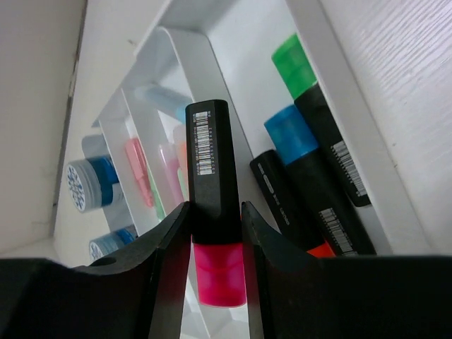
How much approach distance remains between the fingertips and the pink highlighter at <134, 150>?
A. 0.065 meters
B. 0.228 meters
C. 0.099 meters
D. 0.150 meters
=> D
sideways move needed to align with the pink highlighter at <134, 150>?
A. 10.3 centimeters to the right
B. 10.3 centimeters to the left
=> B
